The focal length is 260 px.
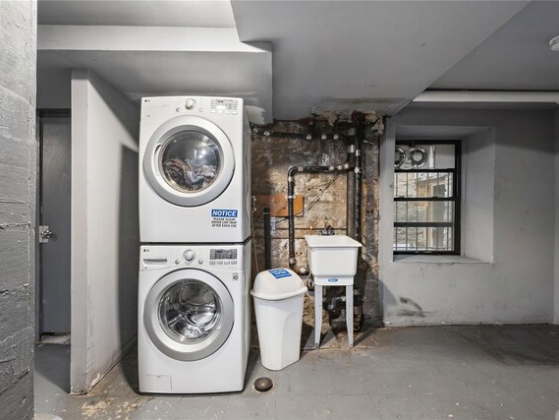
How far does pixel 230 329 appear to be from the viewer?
1581 millimetres

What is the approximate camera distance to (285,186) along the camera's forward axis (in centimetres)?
259

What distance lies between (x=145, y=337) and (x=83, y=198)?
93cm

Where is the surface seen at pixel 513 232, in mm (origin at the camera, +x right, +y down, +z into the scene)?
(2316, 223, 2633)

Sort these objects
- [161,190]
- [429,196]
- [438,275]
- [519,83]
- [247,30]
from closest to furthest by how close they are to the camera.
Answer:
[247,30], [161,190], [519,83], [438,275], [429,196]

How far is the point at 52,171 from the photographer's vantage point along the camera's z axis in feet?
7.45

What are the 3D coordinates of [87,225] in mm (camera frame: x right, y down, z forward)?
(-1189, 97, 1619)

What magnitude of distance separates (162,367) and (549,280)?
11.6 feet

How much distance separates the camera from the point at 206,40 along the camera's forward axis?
141 centimetres

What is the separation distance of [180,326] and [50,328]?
153 cm

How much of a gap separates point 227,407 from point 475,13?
2.34 metres

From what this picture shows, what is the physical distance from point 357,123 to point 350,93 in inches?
20.4

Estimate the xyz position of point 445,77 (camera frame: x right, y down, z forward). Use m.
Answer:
(1.28, -1.02, 2.04)

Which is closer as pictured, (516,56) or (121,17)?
(121,17)

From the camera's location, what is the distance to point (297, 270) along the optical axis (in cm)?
257

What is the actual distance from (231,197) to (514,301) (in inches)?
116

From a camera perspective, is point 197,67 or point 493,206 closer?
point 197,67

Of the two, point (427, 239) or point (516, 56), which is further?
point (427, 239)

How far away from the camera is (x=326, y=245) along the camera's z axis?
2.03 m

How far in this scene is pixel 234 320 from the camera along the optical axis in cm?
159

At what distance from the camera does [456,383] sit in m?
1.72

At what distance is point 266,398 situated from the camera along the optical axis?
1572 mm

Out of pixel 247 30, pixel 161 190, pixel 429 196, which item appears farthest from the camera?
pixel 429 196
